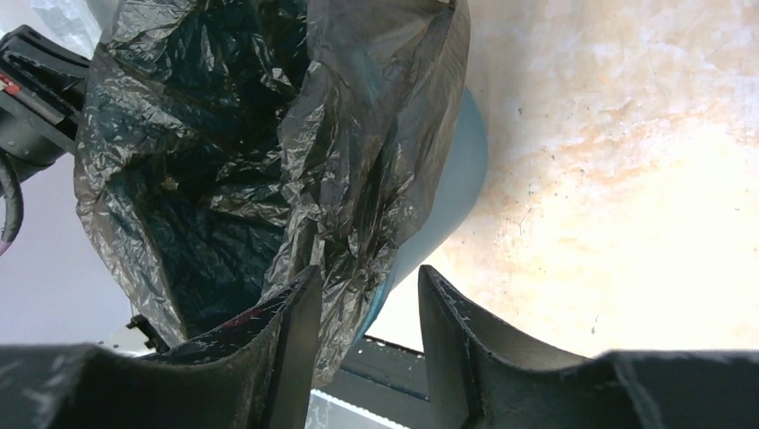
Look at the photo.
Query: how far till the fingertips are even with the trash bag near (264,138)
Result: 6.4 inches
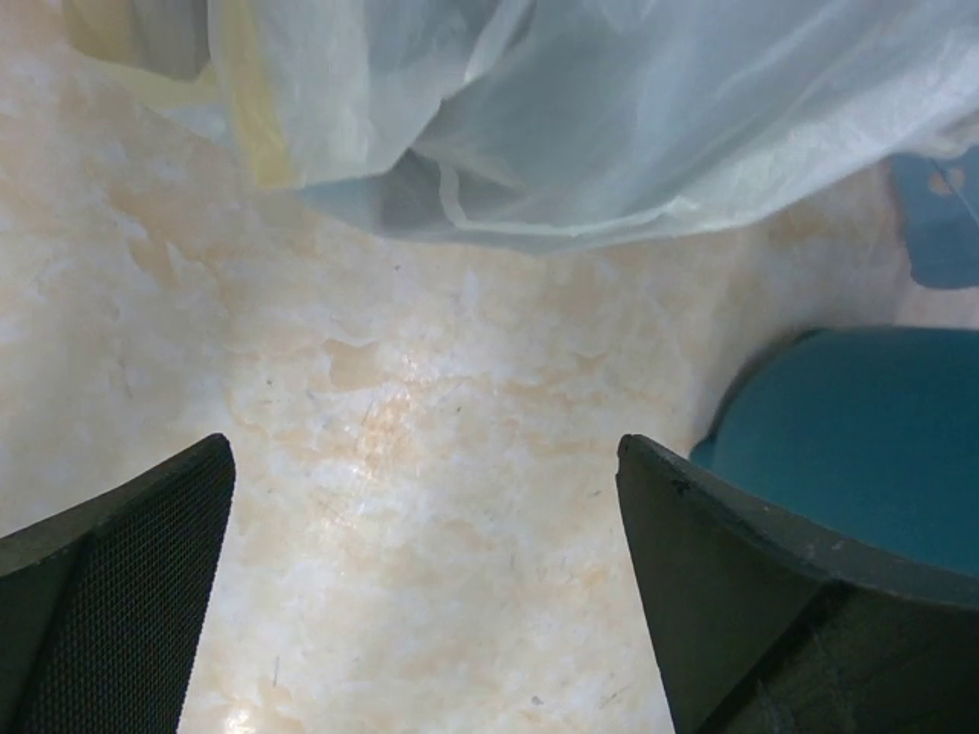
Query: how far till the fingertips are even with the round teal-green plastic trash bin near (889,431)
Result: 4.8 inches
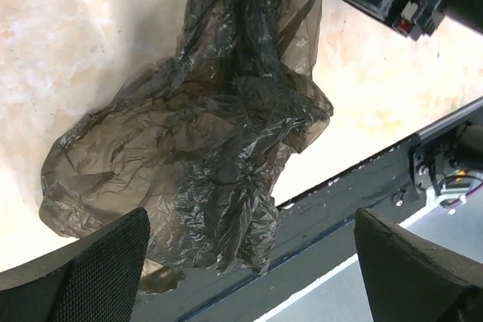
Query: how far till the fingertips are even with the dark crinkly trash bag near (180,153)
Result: 2.1 inches
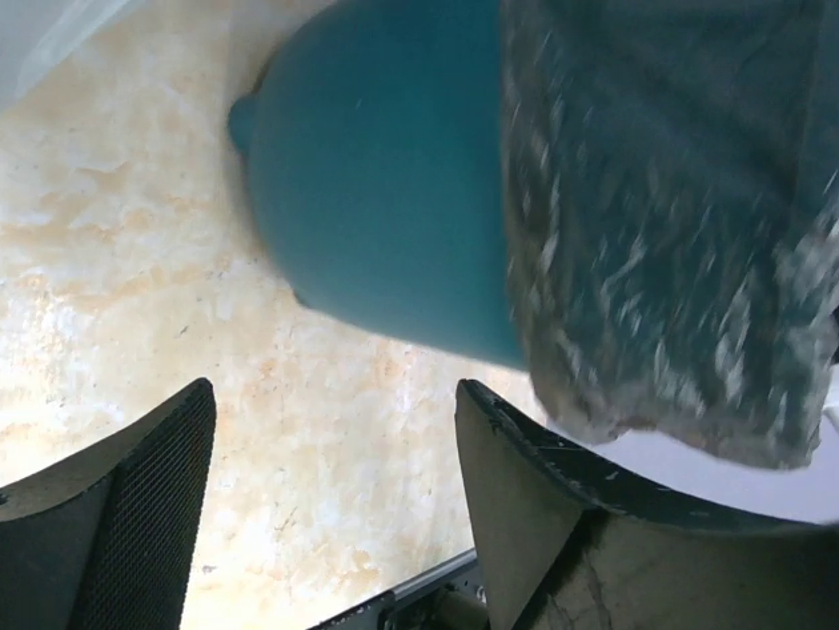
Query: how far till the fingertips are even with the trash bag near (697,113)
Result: 2.4 inches
